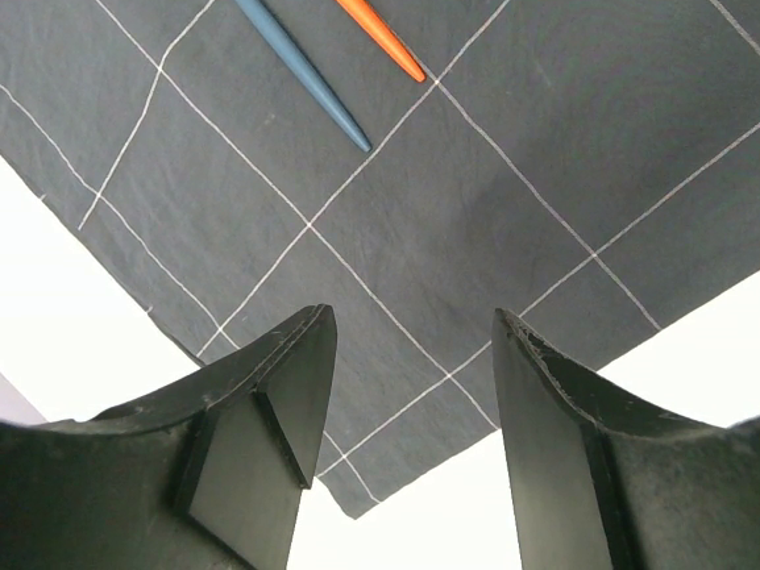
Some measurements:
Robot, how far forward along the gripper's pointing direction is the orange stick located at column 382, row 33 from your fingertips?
0.116 metres.
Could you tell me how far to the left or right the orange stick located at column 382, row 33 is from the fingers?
Left 0.015 metres.
